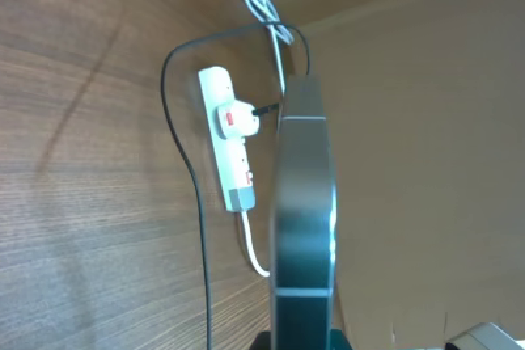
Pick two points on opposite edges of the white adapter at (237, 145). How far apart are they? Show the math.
Physical size ≈ 20.0 cm
Opposite edges: (222, 68), (250, 207)
Size in the image = √((250 − 222)² + (207 − 68)²) = 142 px
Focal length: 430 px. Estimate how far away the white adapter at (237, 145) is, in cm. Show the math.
Depth = focal length × physical size / size in the image = 430 × 20.0 / 142 = 60.6 cm
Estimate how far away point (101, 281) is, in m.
0.376
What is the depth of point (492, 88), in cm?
86.5
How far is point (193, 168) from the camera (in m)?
0.530
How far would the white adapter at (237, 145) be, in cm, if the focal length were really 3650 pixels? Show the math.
Depth = focal length × physical size / size in the image = 3650 × 20.0 / 142 = 514.1 cm
